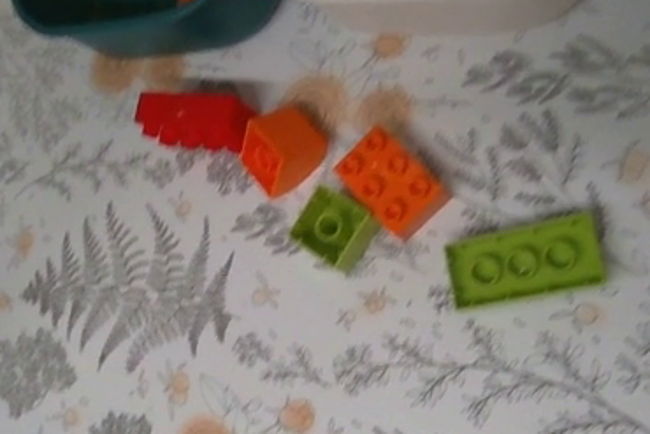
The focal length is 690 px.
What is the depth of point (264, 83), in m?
0.39
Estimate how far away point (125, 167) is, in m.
0.42
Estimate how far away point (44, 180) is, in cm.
45.3
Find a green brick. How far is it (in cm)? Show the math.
Pixel: (545, 257)
Opposite edges: (449, 276), (599, 246)
Apparent span = √((599 − 449)² + (276 − 246)²) = 153 px
True span ≈ 6.4 cm
Distance from the camera = focal length × true span ÷ apparent span = 690 × 6.4 ÷ 153 = 28.9 cm
